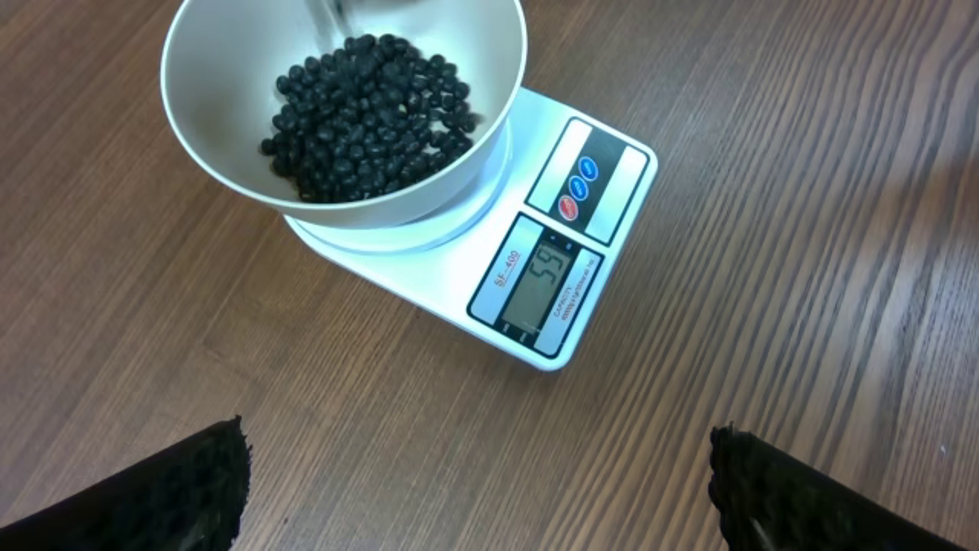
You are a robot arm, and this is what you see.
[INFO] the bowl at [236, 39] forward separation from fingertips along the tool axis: 21.5 cm
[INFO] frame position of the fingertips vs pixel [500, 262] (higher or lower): lower
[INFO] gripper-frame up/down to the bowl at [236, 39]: 7.1 cm up
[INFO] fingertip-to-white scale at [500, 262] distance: 18.8 cm
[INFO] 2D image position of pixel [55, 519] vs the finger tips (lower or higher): lower
